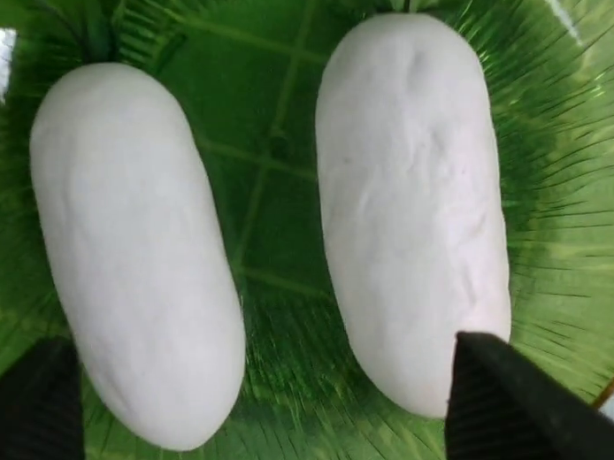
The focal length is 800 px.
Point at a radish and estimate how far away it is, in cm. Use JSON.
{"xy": [412, 214], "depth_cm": 22.8}
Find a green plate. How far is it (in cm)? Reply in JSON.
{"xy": [573, 24], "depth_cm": 26.0}
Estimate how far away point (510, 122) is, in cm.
27.4
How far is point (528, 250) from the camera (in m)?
0.27
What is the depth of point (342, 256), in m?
0.25
